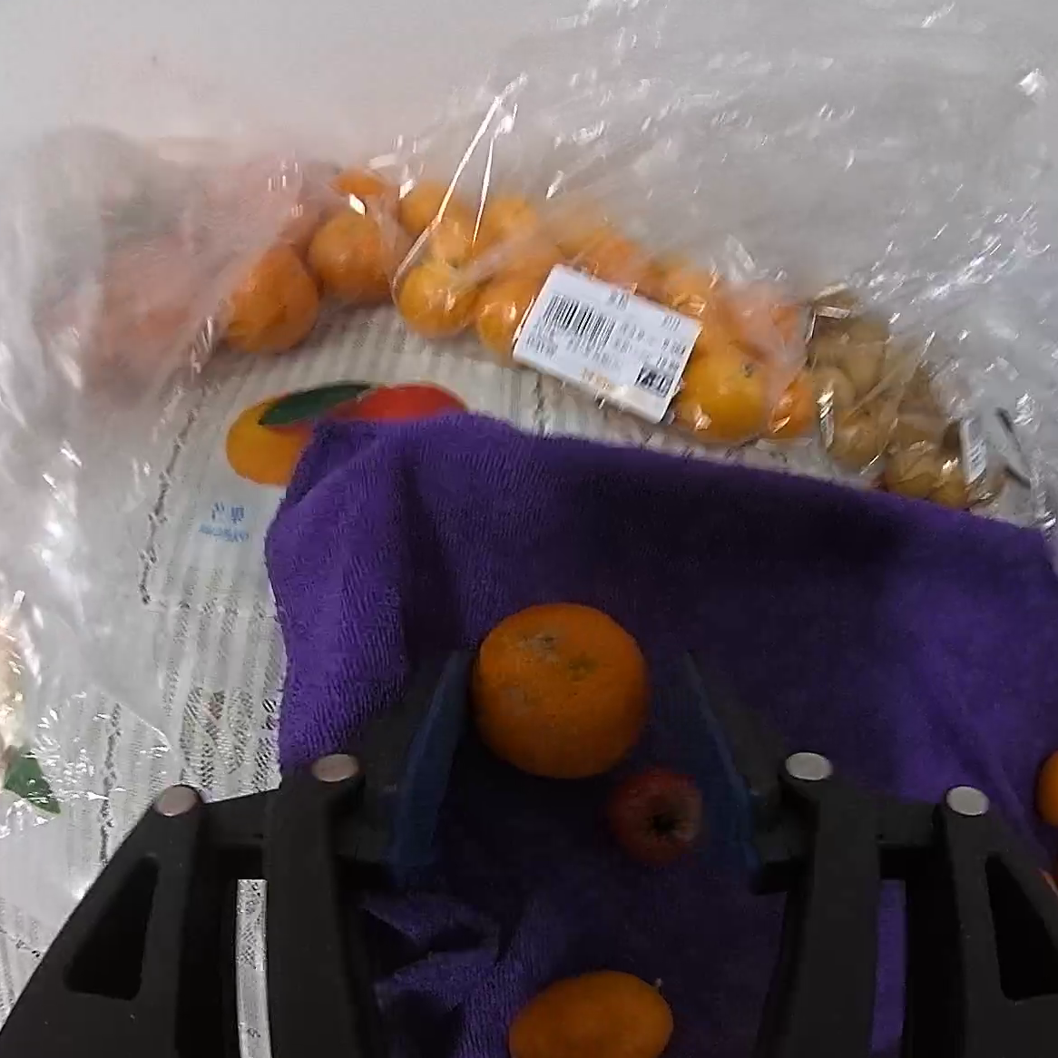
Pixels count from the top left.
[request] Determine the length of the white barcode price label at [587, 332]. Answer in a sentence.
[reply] I'd guess 5.7cm.
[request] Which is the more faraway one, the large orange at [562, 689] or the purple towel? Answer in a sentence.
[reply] The purple towel is more distant.
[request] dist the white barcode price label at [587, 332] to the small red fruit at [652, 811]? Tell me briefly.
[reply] Around 15.0cm.
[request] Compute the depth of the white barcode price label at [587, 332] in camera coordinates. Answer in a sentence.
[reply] The camera is 18.6cm from the white barcode price label at [587, 332].
